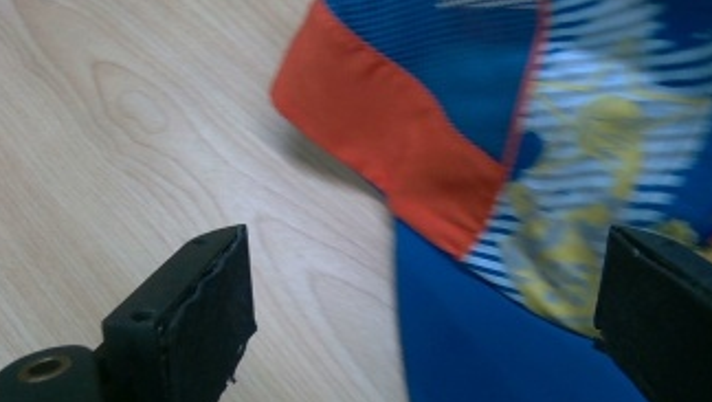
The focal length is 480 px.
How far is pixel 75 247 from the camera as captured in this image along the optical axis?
6.56 inches

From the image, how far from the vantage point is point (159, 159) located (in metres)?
0.183

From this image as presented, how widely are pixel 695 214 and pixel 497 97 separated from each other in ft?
0.185

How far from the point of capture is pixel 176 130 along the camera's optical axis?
188 mm

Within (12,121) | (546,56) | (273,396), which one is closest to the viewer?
(546,56)

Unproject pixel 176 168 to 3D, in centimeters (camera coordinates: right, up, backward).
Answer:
(-6.6, 1.2, -18.1)

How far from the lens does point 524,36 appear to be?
0.124 meters

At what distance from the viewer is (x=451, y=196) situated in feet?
0.486

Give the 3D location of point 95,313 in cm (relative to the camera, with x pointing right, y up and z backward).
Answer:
(-8.3, -3.6, -15.7)

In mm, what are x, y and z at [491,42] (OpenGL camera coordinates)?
(37, 43, -130)

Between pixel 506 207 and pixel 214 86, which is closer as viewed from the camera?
pixel 506 207

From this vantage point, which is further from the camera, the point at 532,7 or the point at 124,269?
the point at 124,269

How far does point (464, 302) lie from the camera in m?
0.144

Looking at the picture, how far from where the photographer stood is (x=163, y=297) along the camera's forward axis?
0.070 metres

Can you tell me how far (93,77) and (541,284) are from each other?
18.6cm

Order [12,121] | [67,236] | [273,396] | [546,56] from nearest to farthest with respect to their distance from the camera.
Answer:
[546,56], [273,396], [67,236], [12,121]

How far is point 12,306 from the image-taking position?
0.157 metres

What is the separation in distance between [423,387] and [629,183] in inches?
3.26

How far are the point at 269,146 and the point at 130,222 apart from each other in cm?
5.6

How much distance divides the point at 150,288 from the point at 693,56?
0.114 m

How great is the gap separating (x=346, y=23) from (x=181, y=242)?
0.300 feet

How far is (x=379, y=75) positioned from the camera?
15.2 centimetres

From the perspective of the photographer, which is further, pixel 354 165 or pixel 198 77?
pixel 198 77
